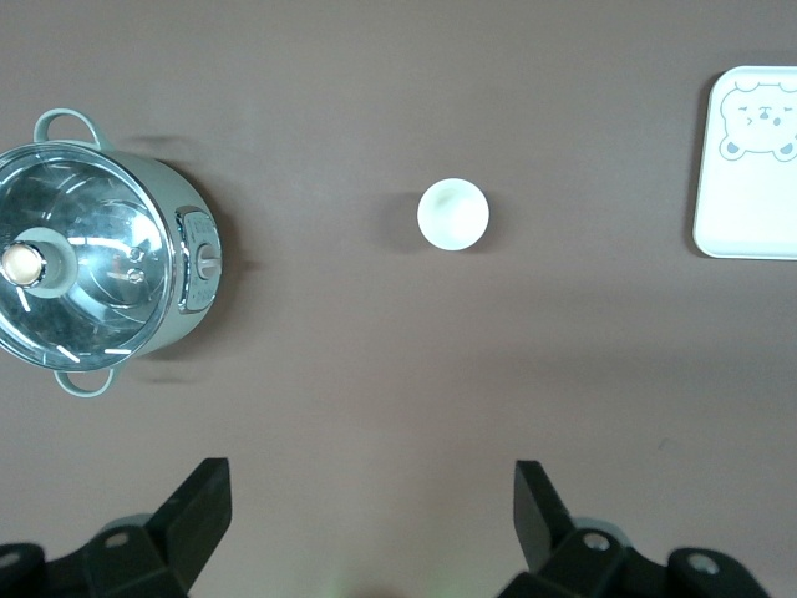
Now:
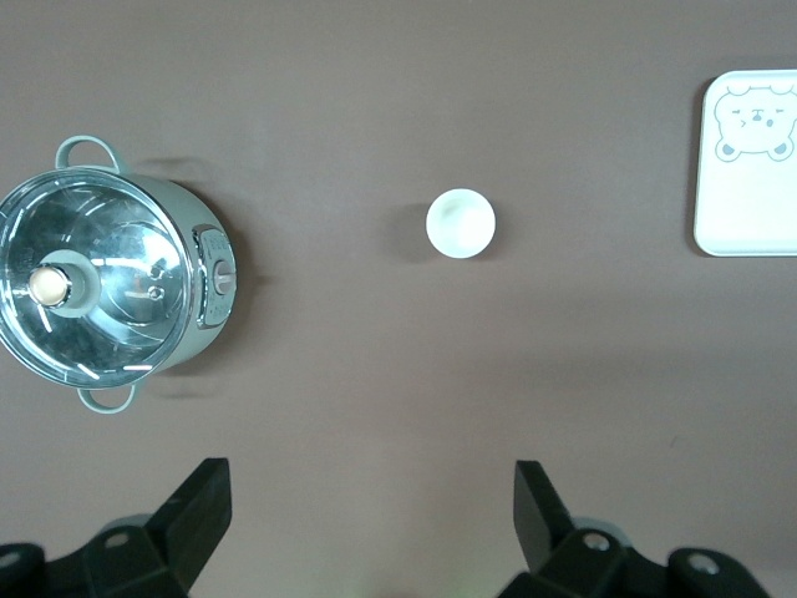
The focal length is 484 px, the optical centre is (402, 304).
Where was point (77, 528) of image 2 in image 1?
[55, 512]
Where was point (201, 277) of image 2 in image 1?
[183, 260]
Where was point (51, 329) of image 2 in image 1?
[29, 308]
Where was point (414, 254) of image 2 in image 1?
[405, 245]
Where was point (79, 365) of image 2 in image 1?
[57, 347]
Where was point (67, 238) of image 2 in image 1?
[48, 216]
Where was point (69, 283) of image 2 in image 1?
[43, 262]
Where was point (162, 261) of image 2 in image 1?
[146, 242]
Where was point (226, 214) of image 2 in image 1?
[213, 196]
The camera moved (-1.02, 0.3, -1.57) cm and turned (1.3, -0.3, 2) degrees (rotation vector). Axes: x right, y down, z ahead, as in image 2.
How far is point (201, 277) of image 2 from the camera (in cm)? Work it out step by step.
Match in image 1: (183, 260)
Lens distortion: small
Without the rotation = (183, 260) rotated by (-1.3, 0.3, -2) degrees = (185, 279)
Disparity in x = 185 - 201 = -16 px
Pixels from centre = 185 - 402 = -217 px
Depth = (focal length · move right - pixels from centre · move ahead) / disparity = (484 · (-1.02) - (-217) · (-1.57)) / (-16) = (-493.68 - 340.69) / (-16) = -834.37 / (-16) = 52.1 cm
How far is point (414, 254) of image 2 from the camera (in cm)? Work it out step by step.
Match in image 1: (405, 245)
Lens distortion: small
Without the rotation = (405, 245) rotated by (-1.3, 0.3, -2) degrees = (406, 256)
Disparity in x = 406 - 414 = -8 px, too small to triangulate
Depth ≈ 63.3 cm
